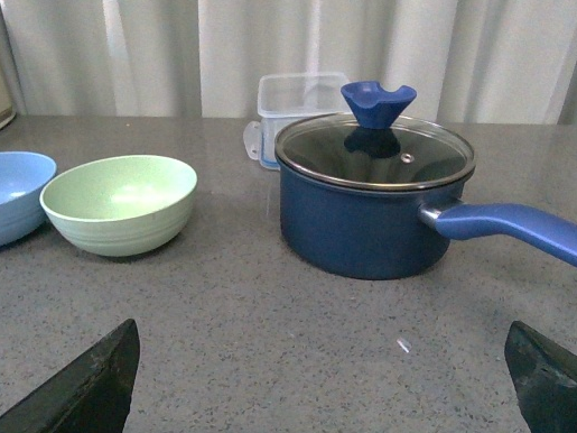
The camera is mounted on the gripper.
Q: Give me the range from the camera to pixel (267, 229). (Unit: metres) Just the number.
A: 0.434
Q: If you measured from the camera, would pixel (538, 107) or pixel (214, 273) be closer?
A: pixel (214, 273)
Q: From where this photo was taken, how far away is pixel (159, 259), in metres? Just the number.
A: 0.386
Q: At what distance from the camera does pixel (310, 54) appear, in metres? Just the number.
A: 0.710
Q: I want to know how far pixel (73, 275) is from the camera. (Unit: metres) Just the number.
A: 0.365
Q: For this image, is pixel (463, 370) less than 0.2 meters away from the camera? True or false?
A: False
